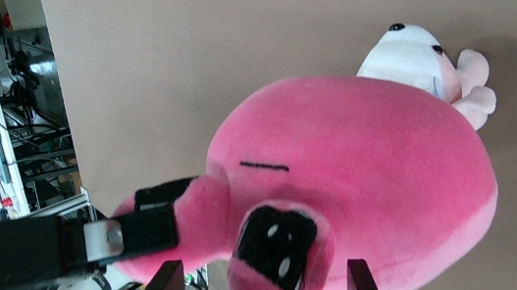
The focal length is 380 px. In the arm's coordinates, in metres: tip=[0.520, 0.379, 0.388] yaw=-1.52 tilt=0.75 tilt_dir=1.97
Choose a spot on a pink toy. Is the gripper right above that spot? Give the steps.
Pink toy: pixel (332, 170)
Going straight down, the gripper lands at: (264, 273)
Error right in the picture ≈ 0.002 m
Error up in the picture ≈ 0.032 m
Picture right, in the arm's axes = (cos(yaw), sin(yaw)) = (cos(-1.52), sin(-1.52)) = (0.051, -0.999)
Picture up, in the arm's axes = (-sin(yaw), cos(yaw)) = (0.999, 0.051)
Move = error right × picture right + error up × picture up = 0.002 × (0.051, -0.999) + 0.032 × (0.999, 0.051) = (0.032, 0.000) m
New position = tip + move = (0.520, 0.379) + (0.032, 0.000) = (0.552, 0.379) m
Length of the move = √(0.032² + 0.000²) = 0.032 m
Lined up (within 0.02 m)? 0.032 ≥ 0.02, so no
